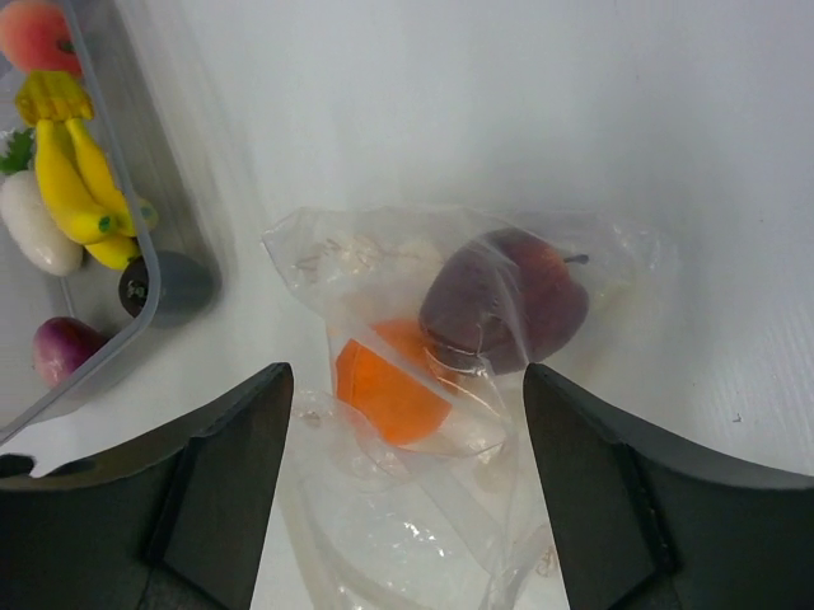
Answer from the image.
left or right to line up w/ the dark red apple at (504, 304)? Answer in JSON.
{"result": "right"}
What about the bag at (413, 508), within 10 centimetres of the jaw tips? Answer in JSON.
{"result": false}
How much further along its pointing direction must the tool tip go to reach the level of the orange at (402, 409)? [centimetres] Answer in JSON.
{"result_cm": 6.4}
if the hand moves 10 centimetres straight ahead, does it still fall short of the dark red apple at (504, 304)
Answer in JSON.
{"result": false}
